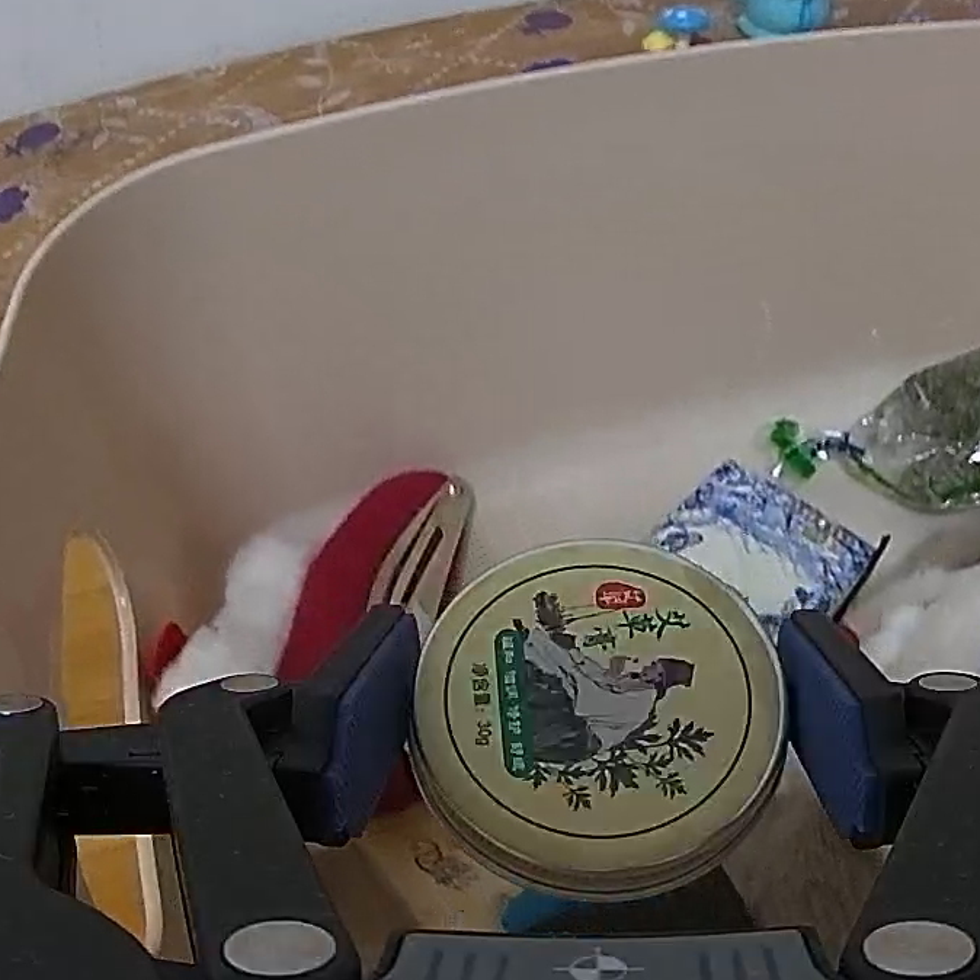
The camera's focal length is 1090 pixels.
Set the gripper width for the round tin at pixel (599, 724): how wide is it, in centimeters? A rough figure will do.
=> Somewhere near 5 centimeters.
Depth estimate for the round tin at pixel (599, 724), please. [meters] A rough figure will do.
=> 0.13 meters from the camera.
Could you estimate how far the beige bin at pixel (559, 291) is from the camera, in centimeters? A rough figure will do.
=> It's roughly 25 centimeters from the lens.
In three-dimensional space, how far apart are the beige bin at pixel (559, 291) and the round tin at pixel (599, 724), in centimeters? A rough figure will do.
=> About 14 centimeters apart.
